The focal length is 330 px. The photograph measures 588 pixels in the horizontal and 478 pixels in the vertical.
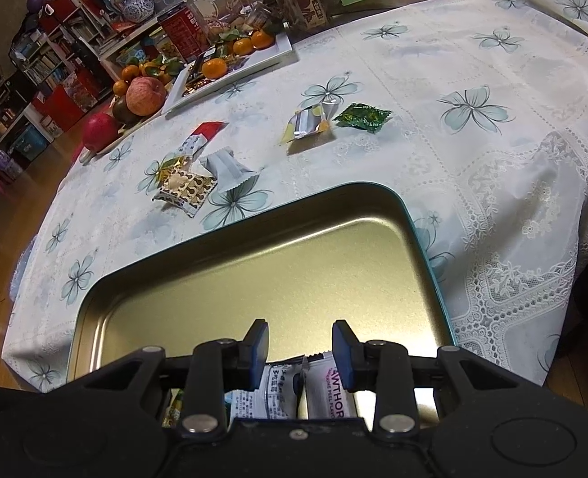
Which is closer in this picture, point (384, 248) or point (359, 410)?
point (359, 410)

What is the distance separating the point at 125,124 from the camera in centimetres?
64.1

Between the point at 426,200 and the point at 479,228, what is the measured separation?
0.050m

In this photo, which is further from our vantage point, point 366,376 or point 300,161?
point 300,161

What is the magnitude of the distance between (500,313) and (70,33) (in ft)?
11.007

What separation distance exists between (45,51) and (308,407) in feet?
11.633

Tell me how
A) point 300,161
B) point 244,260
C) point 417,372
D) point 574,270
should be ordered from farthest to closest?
point 300,161 → point 244,260 → point 574,270 → point 417,372

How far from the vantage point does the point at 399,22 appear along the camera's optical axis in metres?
0.448

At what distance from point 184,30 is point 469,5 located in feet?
1.911

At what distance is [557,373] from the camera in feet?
1.172

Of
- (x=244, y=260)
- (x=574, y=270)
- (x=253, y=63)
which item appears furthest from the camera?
(x=253, y=63)

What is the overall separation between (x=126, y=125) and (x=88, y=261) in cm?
35.9

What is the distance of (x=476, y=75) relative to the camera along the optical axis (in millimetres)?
300

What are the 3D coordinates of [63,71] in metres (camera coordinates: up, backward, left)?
(1.573, -2.307, 2.171)

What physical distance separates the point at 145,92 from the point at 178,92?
2.56 inches

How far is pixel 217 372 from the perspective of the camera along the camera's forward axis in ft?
0.249

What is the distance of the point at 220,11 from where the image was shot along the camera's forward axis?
668 mm

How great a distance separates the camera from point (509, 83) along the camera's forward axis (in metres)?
0.275

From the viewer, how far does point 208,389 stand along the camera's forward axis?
0.068 m

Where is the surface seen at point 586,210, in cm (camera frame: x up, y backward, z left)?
(2.2, -17.4, -21.2)

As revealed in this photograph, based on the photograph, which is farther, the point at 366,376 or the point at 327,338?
the point at 327,338

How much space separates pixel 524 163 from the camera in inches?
8.49

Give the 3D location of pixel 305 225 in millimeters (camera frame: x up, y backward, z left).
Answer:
(11, -259, -9)
